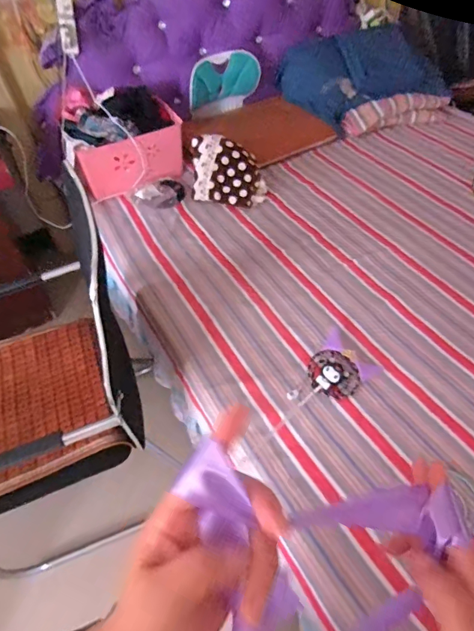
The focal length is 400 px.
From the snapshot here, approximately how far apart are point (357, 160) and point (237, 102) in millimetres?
588

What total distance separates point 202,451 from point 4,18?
5.801ft

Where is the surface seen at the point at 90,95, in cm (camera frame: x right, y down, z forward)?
(-52.0, -78.3, 143.0)

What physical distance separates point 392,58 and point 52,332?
1.81 m

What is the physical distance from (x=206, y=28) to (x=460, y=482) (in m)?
1.81

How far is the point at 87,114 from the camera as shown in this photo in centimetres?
145.0

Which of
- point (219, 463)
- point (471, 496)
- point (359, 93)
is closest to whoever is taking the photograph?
point (219, 463)

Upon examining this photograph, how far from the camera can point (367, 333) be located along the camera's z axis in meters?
1.12

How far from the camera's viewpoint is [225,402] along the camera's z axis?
96.2cm

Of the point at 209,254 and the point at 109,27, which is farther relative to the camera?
the point at 109,27

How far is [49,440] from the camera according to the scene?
0.78 meters

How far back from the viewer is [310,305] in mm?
1147

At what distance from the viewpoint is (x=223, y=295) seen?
122.7cm

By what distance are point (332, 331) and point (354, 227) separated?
475 millimetres

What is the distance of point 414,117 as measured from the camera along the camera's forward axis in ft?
5.71

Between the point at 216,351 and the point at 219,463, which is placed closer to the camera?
the point at 219,463

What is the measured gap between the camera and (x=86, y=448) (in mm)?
951

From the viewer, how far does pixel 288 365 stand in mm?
1015

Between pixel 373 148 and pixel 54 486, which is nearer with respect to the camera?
pixel 54 486

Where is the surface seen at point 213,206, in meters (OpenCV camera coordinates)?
(-0.085, -0.394, 1.463)

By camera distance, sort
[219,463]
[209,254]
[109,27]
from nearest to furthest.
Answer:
[219,463] → [209,254] → [109,27]

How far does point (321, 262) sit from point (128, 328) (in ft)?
2.33

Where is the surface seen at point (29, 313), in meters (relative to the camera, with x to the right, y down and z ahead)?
(-0.835, -0.007, 1.631)
